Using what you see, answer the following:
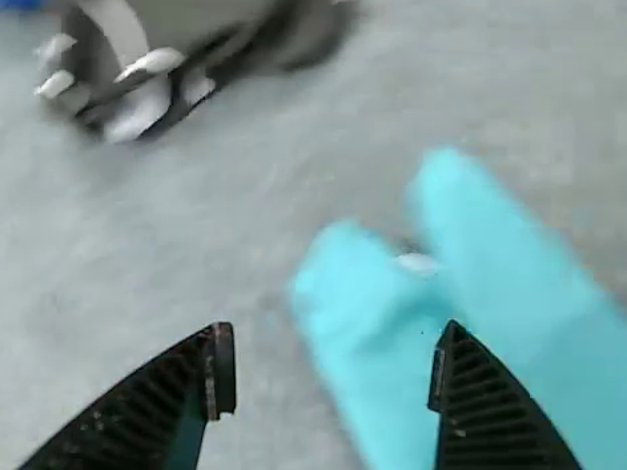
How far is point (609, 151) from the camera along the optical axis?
0.924 feet

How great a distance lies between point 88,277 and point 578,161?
0.23 meters

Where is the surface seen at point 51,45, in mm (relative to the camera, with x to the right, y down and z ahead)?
(-118, -85, 265)

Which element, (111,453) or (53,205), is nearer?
(111,453)

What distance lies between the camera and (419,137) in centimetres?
27.7

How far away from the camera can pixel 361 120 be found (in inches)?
10.87

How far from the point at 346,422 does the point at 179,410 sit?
0.592 feet

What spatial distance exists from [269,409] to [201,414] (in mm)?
163

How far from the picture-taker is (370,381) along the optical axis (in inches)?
10.26

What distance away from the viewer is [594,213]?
11.05 inches

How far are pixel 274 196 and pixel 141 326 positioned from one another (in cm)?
8.5

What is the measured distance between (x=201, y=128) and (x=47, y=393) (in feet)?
0.46

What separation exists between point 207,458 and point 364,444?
7.1 cm

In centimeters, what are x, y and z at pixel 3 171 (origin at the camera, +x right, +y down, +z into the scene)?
(-14.2, -2.9, 26.6)

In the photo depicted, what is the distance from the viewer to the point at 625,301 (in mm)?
281

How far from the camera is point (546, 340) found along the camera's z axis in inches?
10.28

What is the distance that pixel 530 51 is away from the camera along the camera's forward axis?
0.923 ft

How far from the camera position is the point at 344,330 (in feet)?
0.86

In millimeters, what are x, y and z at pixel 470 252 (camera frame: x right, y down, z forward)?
(66, 7, 264)

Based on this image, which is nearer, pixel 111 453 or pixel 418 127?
pixel 111 453
